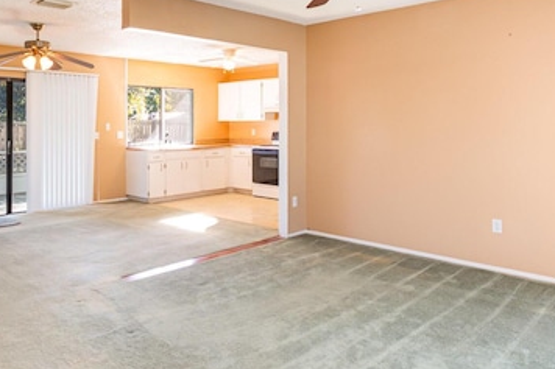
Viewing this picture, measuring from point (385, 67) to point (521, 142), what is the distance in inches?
58.0

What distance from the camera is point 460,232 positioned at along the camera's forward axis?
4899 mm

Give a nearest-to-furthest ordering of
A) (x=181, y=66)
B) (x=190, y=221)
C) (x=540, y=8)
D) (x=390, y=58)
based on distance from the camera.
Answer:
(x=540, y=8), (x=390, y=58), (x=190, y=221), (x=181, y=66)

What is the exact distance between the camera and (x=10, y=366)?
2.50 m

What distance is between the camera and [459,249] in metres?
4.92

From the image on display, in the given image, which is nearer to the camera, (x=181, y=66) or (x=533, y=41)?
(x=533, y=41)

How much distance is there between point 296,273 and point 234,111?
549 cm

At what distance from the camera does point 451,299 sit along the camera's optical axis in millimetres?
3928

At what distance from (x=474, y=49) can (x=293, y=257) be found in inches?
104

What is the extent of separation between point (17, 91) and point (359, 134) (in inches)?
202

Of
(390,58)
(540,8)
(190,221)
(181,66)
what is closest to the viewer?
(540,8)

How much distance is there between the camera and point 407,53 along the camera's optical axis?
5.01 metres

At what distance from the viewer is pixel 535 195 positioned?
4.50 metres

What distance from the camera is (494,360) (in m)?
2.99

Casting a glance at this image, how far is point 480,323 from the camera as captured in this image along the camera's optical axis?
3516 millimetres

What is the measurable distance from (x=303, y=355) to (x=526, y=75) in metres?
3.21

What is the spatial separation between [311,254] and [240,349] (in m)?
2.21

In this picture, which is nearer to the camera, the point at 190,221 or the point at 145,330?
the point at 145,330

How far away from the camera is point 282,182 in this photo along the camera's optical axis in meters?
5.67

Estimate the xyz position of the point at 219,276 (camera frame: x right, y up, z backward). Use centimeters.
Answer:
(-54, -81, -419)

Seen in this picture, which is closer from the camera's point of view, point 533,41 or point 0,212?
point 533,41

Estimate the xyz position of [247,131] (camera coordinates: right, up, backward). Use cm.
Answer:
(-67, 111, -962)

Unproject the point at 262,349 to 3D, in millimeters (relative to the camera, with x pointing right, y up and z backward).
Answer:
(-111, -982, -2908)
